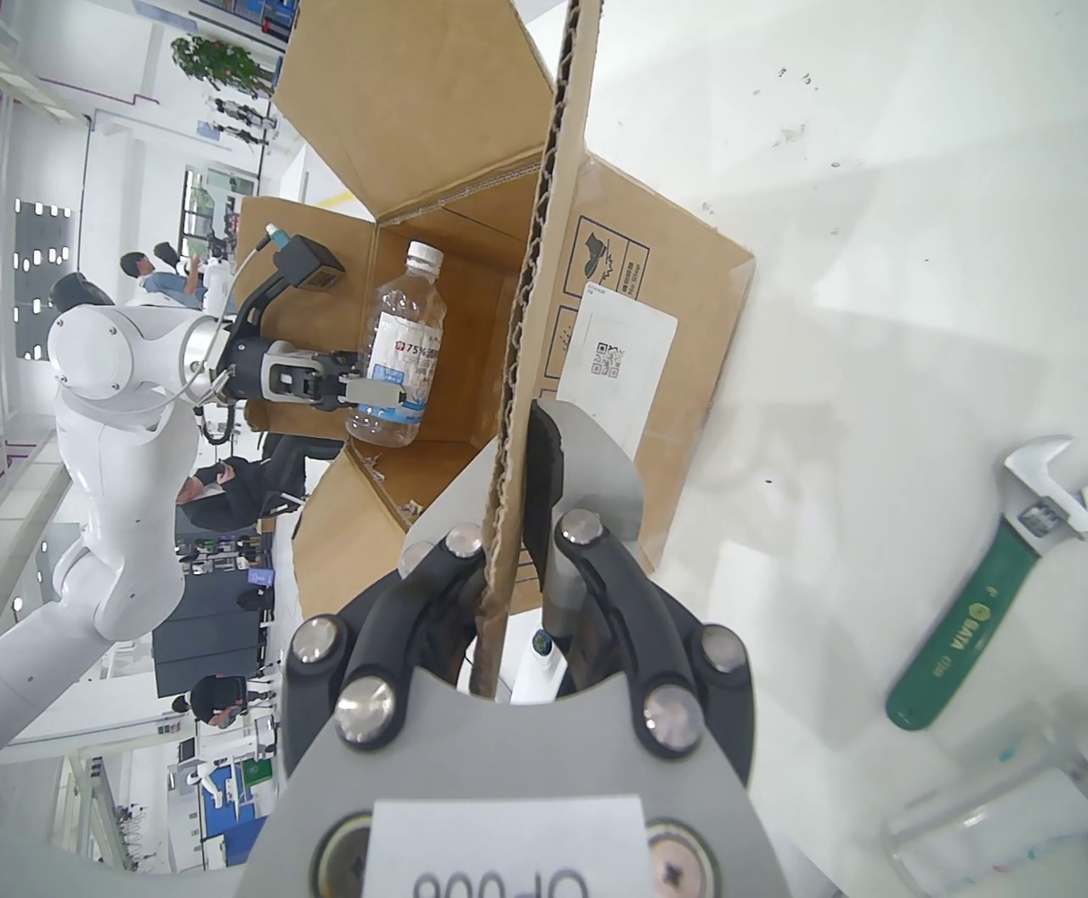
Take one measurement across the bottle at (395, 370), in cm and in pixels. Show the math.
Real span ≈ 18.3 cm
Edge pixels: (379, 446), (424, 242)
Span in the image = √((424 − 379)² + (446 − 242)²) = 209 px
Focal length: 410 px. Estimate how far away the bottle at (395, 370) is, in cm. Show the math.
Distance = focal length × real span / span in the image = 410 × 18.3 / 209 = 35.9 cm
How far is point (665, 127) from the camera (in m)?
0.314
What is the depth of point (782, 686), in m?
0.233
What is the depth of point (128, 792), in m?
3.964
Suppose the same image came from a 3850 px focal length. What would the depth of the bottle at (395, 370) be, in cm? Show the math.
Distance = focal length × real span / span in the image = 3850 × 18.3 / 209 = 337.1 cm
